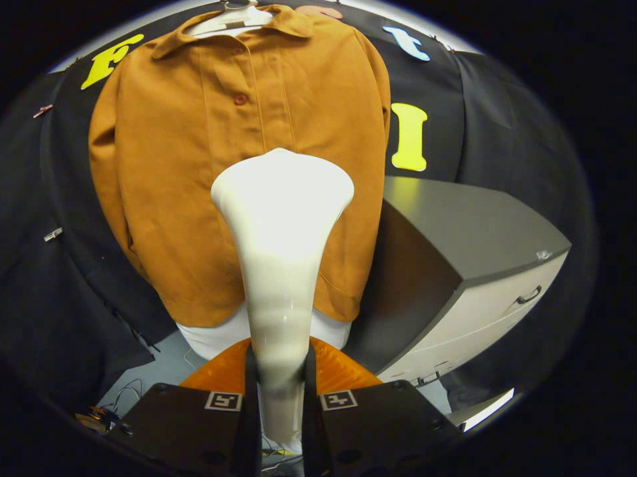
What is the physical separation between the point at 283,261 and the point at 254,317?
4.0 centimetres

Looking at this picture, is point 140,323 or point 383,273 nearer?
point 383,273

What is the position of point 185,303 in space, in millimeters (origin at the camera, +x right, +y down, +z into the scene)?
(-207, 118, 282)

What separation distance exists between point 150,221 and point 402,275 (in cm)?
32.9

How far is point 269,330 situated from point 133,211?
0.835 ft

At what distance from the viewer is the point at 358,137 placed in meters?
0.237

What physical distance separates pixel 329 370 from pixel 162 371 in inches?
59.17

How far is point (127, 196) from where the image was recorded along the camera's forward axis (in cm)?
19.5

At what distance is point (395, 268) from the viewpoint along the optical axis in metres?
0.264

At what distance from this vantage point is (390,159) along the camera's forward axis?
0.715 metres

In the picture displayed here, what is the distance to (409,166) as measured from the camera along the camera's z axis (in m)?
0.744

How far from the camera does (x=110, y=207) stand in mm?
199

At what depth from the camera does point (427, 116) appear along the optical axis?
629 mm

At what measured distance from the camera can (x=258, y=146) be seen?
0.735 ft

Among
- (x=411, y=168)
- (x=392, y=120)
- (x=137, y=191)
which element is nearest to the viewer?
(x=137, y=191)

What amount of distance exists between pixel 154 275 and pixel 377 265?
33.7 centimetres

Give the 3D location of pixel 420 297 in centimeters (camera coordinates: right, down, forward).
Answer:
(11.3, 7.1, 20.9)

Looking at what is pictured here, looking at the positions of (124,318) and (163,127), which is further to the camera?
(124,318)

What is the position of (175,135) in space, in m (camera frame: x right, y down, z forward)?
(-0.164, -0.148, 0.191)

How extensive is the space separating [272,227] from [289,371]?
3.76 inches

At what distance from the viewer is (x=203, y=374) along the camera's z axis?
0.248ft

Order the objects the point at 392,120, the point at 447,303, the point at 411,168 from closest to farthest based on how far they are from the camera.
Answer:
the point at 447,303 < the point at 392,120 < the point at 411,168
